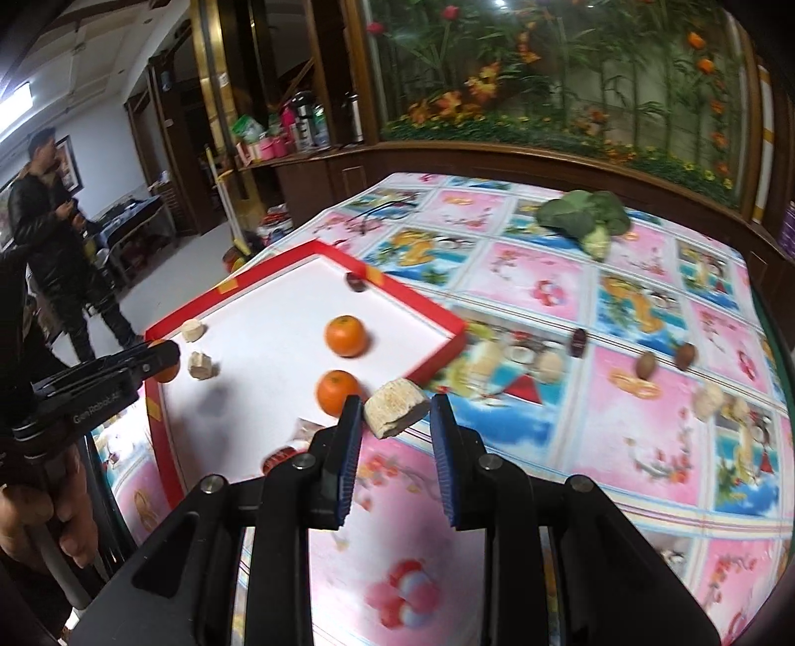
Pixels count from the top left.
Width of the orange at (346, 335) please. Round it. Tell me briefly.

Maybe 0.03 m.

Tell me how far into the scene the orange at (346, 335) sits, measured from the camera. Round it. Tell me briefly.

About 0.24 m.

